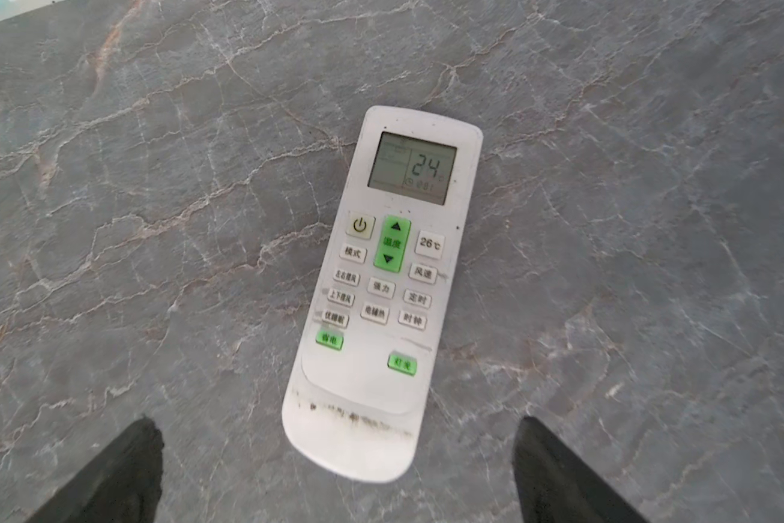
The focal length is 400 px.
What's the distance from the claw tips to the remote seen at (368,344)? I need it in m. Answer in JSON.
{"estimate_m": 0.072}
